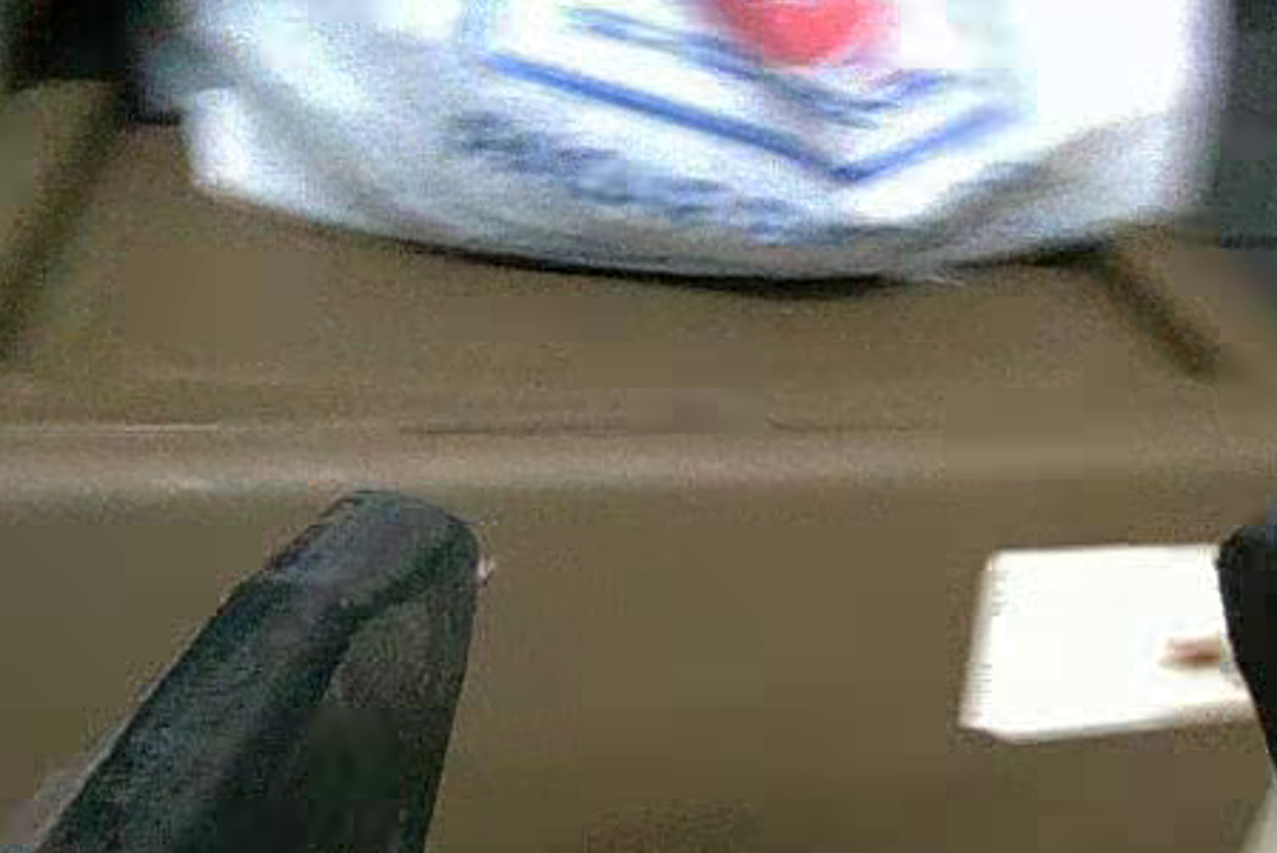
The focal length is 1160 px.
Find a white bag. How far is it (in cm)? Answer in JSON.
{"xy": [873, 35], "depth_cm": 29.2}
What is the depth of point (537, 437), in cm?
24.8
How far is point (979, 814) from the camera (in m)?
0.30
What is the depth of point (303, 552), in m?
0.08
